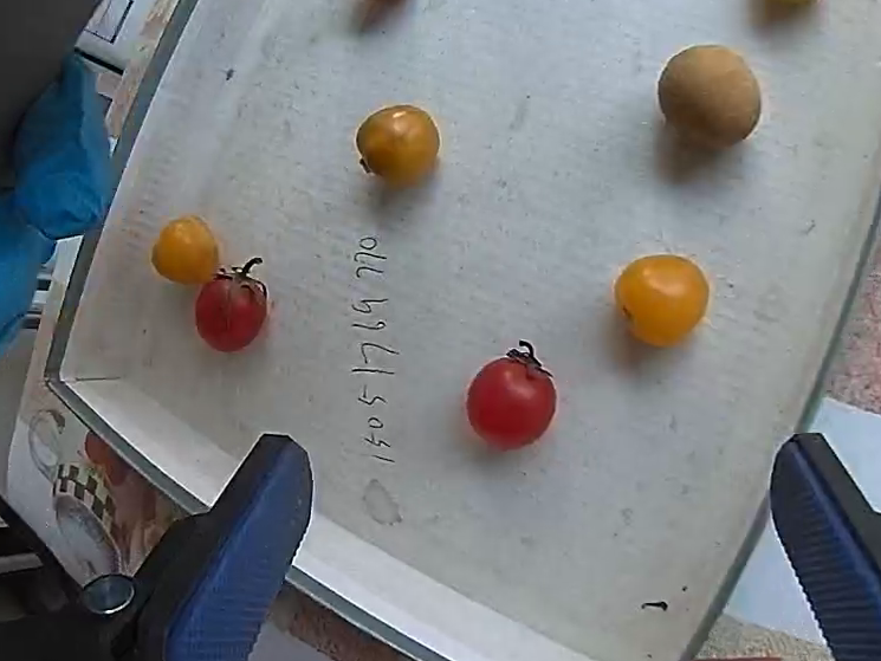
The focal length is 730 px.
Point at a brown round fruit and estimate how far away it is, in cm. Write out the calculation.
Location: (705, 91)
Opposite edges: (709, 45), (709, 146)
Size in the image = 146 − 45 = 101 px
Physical size ≈ 2.4 cm
Distance = focal length × physical size / size in the image = 730 × 2.4 / 101 = 17.3 cm
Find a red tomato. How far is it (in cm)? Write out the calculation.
Location: (513, 396)
Opposite edges: (472, 427), (550, 377)
Size in the image = √((550 − 472)² + (427 − 377)²) = 93 px
Physical size ≈ 2.3 cm
Distance = focal length × physical size / size in the image = 730 × 2.3 / 93 = 18.1 cm
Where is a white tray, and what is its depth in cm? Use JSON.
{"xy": [520, 572], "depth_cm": 18.1}
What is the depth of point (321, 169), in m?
0.21
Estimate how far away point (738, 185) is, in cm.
18.0
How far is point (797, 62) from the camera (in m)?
0.18
